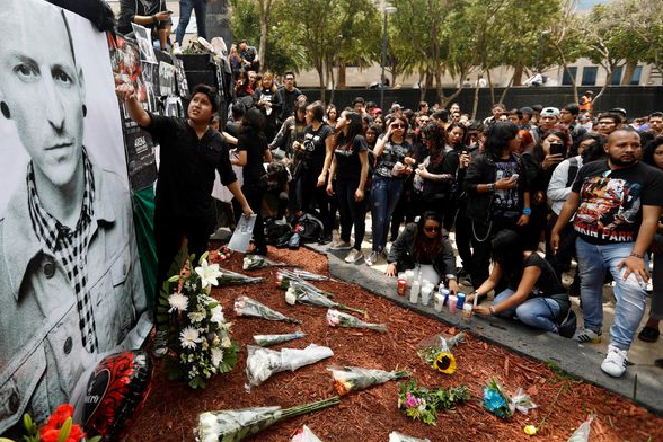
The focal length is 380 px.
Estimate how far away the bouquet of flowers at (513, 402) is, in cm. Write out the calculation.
Edge pixels: (484, 387), (536, 408)
True size ~ 40.9 cm
Size in the image = sqrt((536 - 484)**2 + (408 - 387)**2) = 56 px
Distance from the camera = focal length * true size / size in the image = 380 * 40.9 / 56 = 277.5 cm
